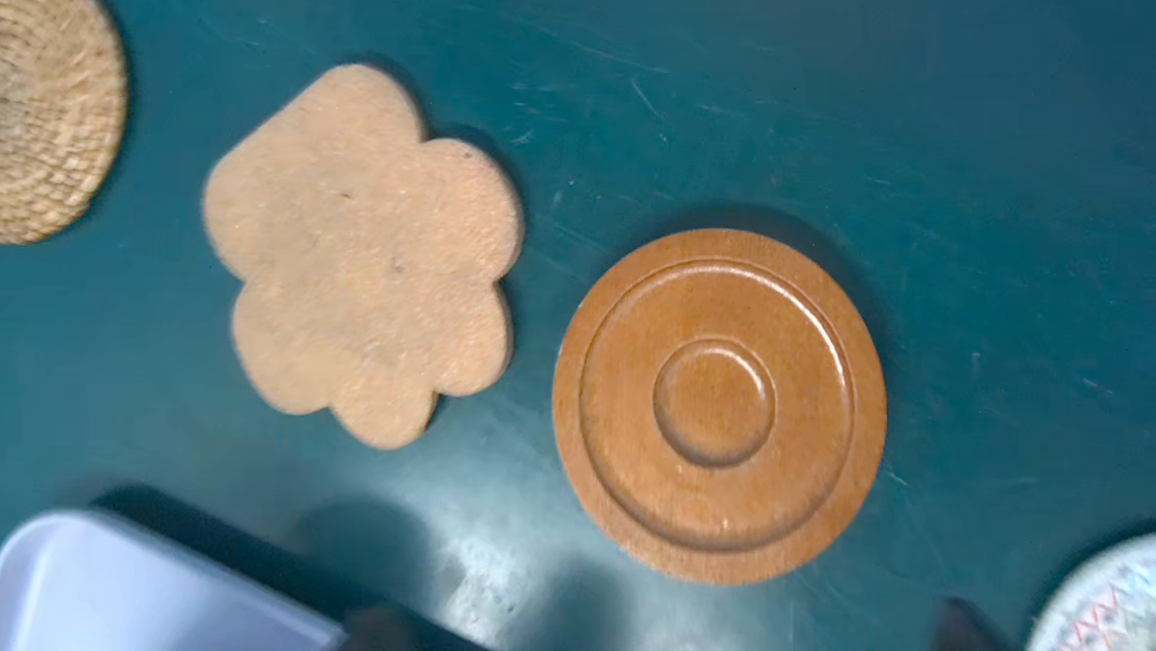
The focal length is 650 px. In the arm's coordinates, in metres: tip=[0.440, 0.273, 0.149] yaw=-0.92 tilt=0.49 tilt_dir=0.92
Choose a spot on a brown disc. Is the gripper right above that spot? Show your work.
Brown disc: at (720, 384)
Where the gripper would land: (698, 430)
Gap right in the image ≈ 0.008 m
Gap up in the image ≈ 0.015 m
Image right, in the arm's axes = (cos(yaw), sin(yaw)) = (cos(-0.92), sin(-0.92)) = (0.606, -0.796)
Image up, in the arm's axes = (-sin(yaw), cos(yaw)) = (0.796, 0.606)
Move = gap right × image right + gap up × image up = 0.008 × (0.606, -0.796) + 0.015 × (0.796, 0.606) = (0.017, 0.003) m
Goal = tip + move = (0.440, 0.273) + (0.017, 0.003) = (0.457, 0.276) m
Distance to move = √(0.017² + 0.003²) = 0.017 m
Lined up (within 0.02 m)? 0.017 < 0.02, so yes
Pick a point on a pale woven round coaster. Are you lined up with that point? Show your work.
Pale woven round coaster: at (2, 68)
Where the gripper would land: (698, 430)
Gap right in the image ≈ -0.271 m
Gap up in the image ≈ 0.125 m
Image right, in the arm's axes = (cos(yaw), sin(yaw)) = (cos(-0.92), sin(-0.92)) = (0.606, -0.796)
Image up, in the arm's axes = (-sin(yaw), cos(yaw)) = (0.796, 0.606)
Move = gap right × image right + gap up × image up = -0.271 × (0.606, -0.796) + 0.125 × (0.796, 0.606) = (-0.065, 0.291) m
Goal = tip + move = (0.440, 0.273) + (-0.065, 0.291) = (0.375, 0.564) m
Distance to move = √((-0.065)² + 0.291²) = 0.298 m
Lined up (within 0.02 m)? 0.298 ≥ 0.02, so no
